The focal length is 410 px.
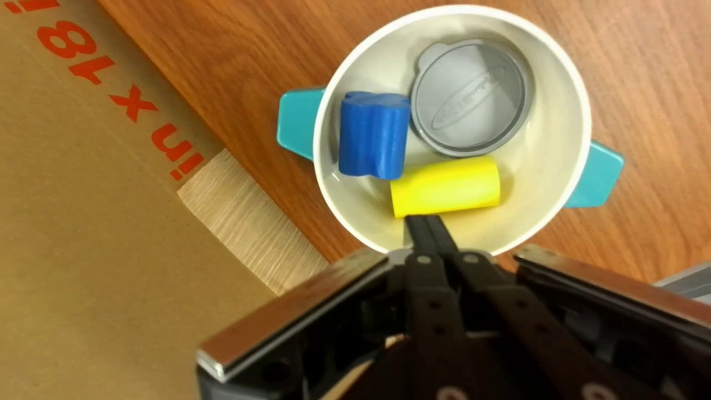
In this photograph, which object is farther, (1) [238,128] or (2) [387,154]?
(1) [238,128]

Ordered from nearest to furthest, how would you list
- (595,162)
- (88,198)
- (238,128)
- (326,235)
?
(595,162) < (88,198) < (238,128) < (326,235)

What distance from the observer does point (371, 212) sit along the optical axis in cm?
24.4

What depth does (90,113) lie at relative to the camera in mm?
233

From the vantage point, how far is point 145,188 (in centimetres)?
23.8

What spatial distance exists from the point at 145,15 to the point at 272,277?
0.179 metres

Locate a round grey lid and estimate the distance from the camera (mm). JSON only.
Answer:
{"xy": [472, 98], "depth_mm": 235}

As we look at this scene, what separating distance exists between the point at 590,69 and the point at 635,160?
65 millimetres

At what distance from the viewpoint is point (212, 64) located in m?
0.244

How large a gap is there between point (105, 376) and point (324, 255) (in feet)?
0.495

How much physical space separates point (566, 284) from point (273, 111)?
0.195 meters

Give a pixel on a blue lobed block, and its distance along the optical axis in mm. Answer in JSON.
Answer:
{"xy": [372, 138], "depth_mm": 213}

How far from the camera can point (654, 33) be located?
0.708 feet

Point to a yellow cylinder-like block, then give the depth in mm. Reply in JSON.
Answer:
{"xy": [447, 186], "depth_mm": 232}

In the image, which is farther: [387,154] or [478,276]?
[387,154]

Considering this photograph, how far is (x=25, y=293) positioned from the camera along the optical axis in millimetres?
170

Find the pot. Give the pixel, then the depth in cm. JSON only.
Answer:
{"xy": [564, 144], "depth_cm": 19.9}

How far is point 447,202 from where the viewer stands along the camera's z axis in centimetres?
23.4

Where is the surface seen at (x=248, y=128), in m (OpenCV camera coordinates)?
(-0.067, -0.046, 0.259)

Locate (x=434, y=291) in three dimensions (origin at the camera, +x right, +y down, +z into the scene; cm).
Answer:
(2.0, 2.3, 10.3)

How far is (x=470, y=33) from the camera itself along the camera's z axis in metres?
0.212
